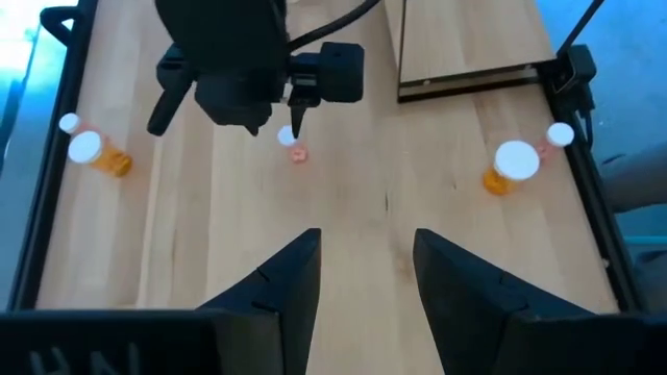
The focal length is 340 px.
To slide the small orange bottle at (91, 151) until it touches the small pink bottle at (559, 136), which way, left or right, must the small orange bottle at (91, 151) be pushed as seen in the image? Right
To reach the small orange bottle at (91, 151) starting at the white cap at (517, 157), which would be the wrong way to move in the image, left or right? Right
